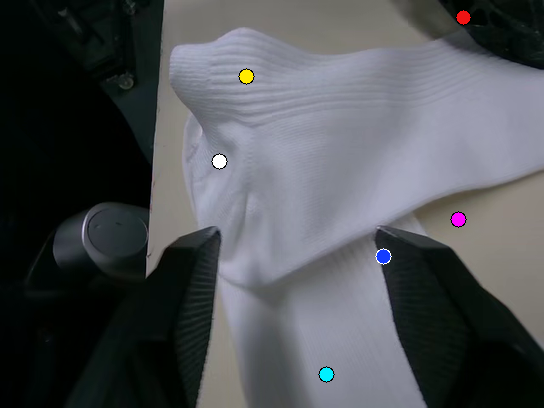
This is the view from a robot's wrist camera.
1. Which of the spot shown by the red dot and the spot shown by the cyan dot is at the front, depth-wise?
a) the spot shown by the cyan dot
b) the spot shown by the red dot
a
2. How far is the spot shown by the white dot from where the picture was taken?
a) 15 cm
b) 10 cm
a
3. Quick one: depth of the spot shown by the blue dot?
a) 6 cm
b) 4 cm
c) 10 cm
c
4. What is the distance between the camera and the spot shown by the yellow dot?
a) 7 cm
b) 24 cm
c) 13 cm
c
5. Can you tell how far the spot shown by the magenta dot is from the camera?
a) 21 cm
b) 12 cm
b
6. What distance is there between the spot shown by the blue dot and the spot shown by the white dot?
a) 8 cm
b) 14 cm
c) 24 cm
a
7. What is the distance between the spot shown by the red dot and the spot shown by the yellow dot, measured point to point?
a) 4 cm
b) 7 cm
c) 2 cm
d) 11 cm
d
